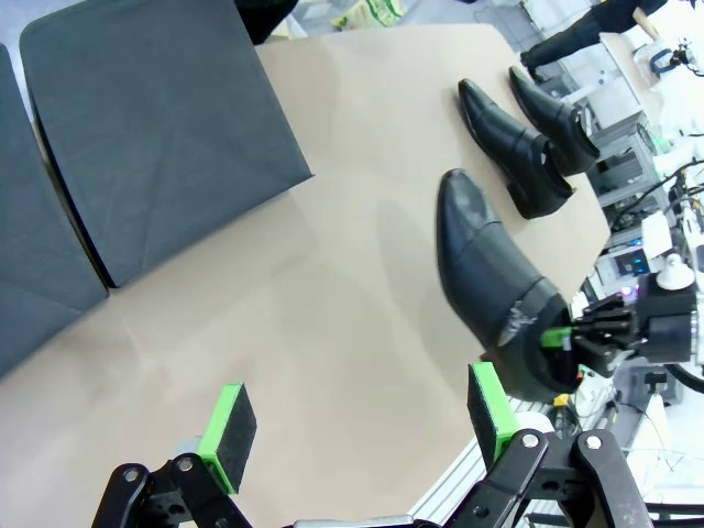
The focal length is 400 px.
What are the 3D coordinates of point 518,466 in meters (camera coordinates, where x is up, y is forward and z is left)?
(-0.045, 0.079, -0.038)

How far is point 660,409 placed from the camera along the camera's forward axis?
3.124ft

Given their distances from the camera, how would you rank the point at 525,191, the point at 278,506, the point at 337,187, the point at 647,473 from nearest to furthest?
the point at 278,506
the point at 337,187
the point at 525,191
the point at 647,473

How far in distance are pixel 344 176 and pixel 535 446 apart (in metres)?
0.43

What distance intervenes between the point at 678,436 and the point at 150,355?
3585mm

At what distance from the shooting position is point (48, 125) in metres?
0.23

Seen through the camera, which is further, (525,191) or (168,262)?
(525,191)

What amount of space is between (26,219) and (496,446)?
0.33 meters

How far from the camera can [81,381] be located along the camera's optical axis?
290mm

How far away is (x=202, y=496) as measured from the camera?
0.08m

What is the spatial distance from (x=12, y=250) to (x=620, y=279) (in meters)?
3.17

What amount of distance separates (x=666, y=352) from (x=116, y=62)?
1.872 ft

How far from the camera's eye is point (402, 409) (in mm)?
451

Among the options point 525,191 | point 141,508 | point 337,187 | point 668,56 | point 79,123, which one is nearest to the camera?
point 141,508

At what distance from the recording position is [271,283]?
406 mm

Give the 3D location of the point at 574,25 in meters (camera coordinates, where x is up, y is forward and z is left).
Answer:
(1.575, 1.952, -1.419)

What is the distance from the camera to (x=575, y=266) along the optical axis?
72.5 cm

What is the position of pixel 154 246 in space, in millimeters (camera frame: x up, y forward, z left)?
(19, 294, 161)

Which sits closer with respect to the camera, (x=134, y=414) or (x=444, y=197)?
(x=134, y=414)

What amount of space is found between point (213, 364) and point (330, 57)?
433mm

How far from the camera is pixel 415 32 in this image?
0.63 metres

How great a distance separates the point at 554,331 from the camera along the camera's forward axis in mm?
384

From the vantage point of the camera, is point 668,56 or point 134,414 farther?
point 668,56
